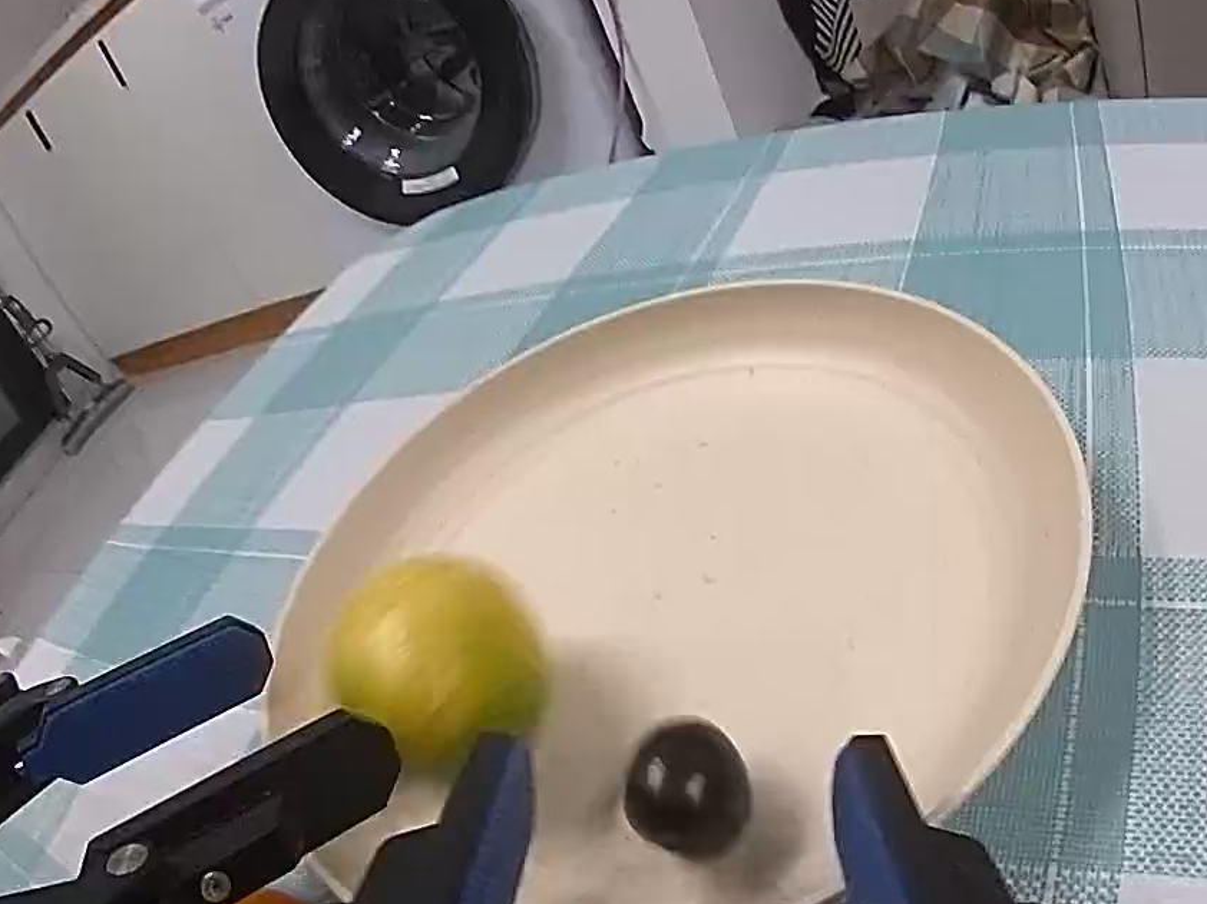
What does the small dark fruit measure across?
23 mm.

